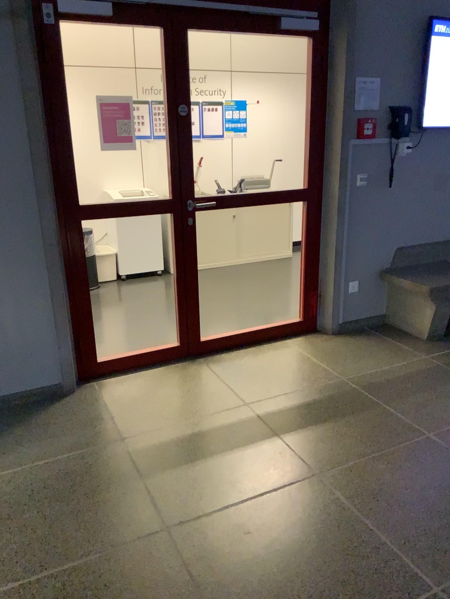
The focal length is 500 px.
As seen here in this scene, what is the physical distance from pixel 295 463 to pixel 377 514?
44cm

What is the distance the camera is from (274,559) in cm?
181

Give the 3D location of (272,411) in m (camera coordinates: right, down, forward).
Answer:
(0.27, 0.66, 2.76)

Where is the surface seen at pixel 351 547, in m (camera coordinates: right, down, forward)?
(0.48, 0.95, 1.85)

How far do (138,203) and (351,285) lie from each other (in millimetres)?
1761

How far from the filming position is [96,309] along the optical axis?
3.75 m

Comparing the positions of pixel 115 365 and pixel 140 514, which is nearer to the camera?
pixel 140 514

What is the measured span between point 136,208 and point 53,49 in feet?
3.09

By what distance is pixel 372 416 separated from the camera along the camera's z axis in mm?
2688

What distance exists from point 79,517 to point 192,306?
162cm

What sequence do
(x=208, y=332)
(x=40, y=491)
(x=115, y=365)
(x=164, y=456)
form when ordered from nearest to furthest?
(x=40, y=491), (x=164, y=456), (x=115, y=365), (x=208, y=332)

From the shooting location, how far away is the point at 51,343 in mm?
2910

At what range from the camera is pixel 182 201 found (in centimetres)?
313

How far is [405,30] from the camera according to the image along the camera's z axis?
337 centimetres

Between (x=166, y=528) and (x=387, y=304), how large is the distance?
2.62 m

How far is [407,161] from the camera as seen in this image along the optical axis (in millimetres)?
3701

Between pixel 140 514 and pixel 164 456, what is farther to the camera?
pixel 164 456

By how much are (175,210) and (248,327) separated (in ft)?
3.44

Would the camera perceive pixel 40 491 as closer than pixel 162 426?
Yes

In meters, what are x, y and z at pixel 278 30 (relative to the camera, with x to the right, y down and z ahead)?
(0.34, -1.63, 3.08)

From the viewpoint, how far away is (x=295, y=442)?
2480 millimetres

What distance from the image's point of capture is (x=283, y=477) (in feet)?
7.31

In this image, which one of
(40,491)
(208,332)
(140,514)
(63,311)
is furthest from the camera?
(208,332)
